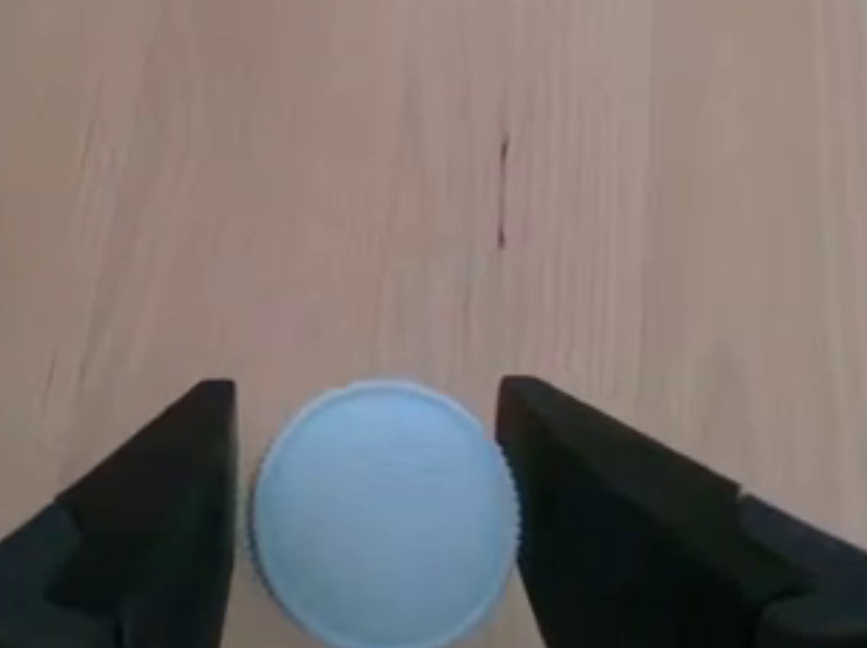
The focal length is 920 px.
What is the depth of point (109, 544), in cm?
6.6
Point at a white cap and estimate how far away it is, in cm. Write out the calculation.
Position in the image: (388, 493)
Edge pixels: (251, 520), (515, 520)
Apparent span = 515 - 251 = 264 px
Real span ≈ 2.6 cm
Depth = focal length · real span / apparent span = 920 · 2.6 / 264 = 9.1 cm
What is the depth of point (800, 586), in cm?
6.0
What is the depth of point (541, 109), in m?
0.172
